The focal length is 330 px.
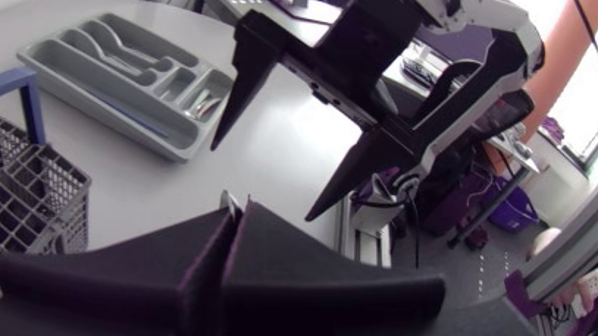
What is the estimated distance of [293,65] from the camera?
230mm

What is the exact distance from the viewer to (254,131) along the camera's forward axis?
63.2 cm

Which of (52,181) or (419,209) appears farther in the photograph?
(419,209)

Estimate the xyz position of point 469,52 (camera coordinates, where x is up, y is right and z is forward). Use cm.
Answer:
(61.6, 99.2, 163.8)

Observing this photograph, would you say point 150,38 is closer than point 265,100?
Yes

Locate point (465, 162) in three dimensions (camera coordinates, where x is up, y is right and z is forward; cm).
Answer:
(0.6, 71.4, 130.6)

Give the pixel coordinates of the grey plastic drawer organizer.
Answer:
(127, 69)

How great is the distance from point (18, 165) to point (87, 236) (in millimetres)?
120

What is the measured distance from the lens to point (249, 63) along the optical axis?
228mm

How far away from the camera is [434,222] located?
1897 millimetres

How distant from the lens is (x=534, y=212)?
250.1 centimetres

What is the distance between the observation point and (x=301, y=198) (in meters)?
0.560

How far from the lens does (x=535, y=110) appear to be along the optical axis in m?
1.864

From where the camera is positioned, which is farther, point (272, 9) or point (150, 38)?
point (272, 9)

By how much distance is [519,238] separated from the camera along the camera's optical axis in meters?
2.573

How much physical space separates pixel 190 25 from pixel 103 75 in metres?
0.456

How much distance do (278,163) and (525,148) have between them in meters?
1.664

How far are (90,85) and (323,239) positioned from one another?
1.556ft
